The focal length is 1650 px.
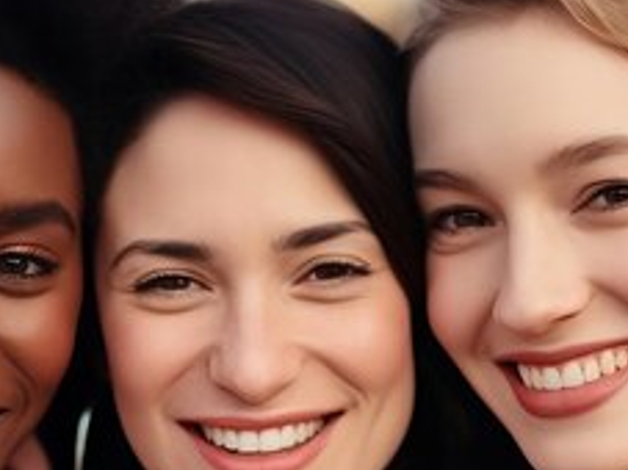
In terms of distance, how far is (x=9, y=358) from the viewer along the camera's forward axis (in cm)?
236

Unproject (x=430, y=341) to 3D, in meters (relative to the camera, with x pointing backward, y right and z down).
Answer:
(-2.66, 0.19, 0.17)

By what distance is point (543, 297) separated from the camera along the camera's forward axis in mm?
2316

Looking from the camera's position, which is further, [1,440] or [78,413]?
[78,413]

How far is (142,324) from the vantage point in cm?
251

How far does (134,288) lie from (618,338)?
0.74 meters

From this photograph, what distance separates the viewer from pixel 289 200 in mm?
2467

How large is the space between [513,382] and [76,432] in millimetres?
831

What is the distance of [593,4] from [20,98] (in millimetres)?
818

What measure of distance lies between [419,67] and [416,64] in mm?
19

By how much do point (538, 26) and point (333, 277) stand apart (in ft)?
1.58

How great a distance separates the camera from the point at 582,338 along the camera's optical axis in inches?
92.3

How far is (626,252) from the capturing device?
91.4 inches

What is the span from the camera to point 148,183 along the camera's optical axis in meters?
2.54

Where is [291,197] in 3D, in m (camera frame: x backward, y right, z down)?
(-2.47, -0.03, -0.06)

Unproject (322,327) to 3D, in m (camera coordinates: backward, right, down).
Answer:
(-2.48, 0.01, 0.14)

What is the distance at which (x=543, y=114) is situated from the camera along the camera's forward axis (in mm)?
2341

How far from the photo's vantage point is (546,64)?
2363mm

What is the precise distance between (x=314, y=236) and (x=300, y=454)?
1.09ft
